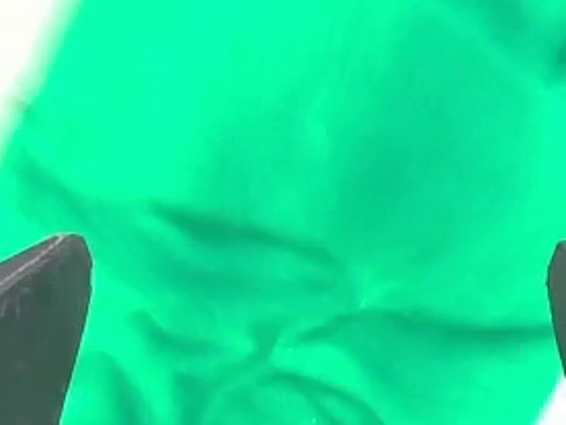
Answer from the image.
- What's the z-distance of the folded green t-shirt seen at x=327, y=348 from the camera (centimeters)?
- 26.9 centimeters
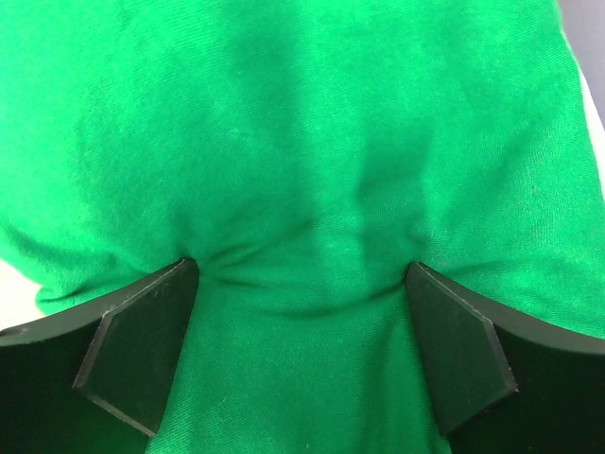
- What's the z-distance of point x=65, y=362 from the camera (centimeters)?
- 7.1 centimeters
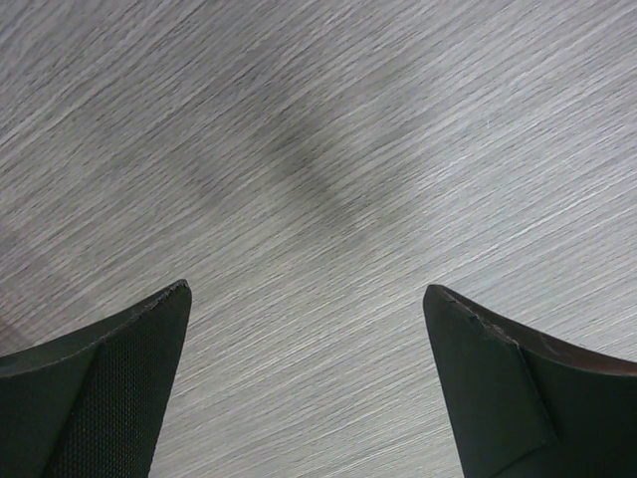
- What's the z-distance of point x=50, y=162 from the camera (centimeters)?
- 17.1 centimeters
